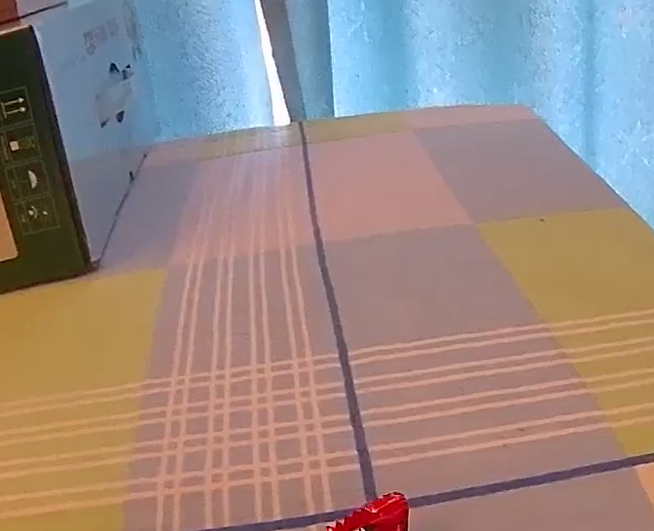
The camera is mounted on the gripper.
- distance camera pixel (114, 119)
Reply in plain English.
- The z-distance from the camera to pixel (114, 119) is 43.9 centimetres.
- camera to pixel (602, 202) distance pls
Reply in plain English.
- Pixel (602, 202) is at a depth of 36.3 centimetres.
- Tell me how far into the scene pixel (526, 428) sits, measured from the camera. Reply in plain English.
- The range from the camera to pixel (526, 428) is 21.5 centimetres.
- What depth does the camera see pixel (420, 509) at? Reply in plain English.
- From the lens, pixel (420, 509) is about 19.2 centimetres away.
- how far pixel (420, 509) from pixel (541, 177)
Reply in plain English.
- A straight line from pixel (420, 509) to pixel (541, 177) would be 25.9 centimetres long.
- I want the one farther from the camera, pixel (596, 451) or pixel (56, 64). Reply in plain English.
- Comparing pixel (56, 64) and pixel (596, 451), the more distant object is pixel (56, 64).
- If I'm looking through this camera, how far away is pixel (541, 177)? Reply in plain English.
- From the lens, pixel (541, 177) is about 40.1 centimetres away.
